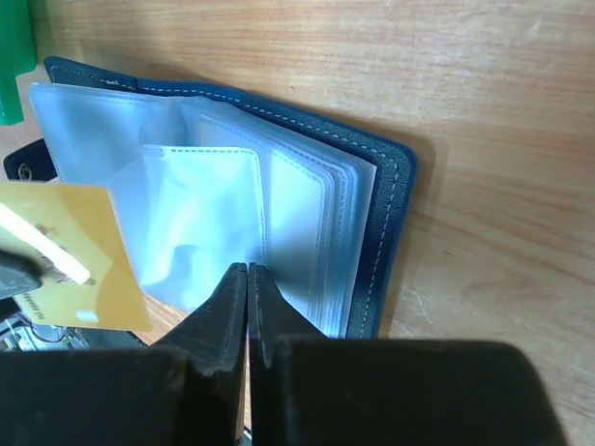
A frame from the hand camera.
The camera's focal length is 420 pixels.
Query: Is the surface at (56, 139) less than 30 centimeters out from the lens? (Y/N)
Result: Y
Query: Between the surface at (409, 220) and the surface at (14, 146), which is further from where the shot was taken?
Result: The surface at (14, 146)
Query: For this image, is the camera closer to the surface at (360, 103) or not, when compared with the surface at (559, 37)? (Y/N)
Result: N
